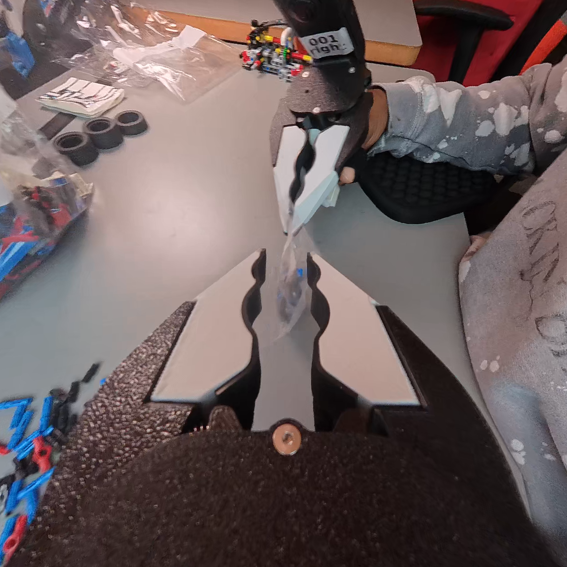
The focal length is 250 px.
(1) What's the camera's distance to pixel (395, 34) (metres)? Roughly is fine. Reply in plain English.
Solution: Roughly 0.51m from the viewpoint.
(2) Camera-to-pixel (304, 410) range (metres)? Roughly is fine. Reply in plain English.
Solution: Approximately 0.20m.
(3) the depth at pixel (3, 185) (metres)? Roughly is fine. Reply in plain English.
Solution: Roughly 0.18m from the viewpoint.
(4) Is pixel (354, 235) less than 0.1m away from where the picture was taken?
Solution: No.
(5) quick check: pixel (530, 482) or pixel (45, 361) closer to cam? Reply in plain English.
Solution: The nearer one is pixel (530, 482).
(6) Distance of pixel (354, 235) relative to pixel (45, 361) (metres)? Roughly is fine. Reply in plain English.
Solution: Around 0.32m, point to point.
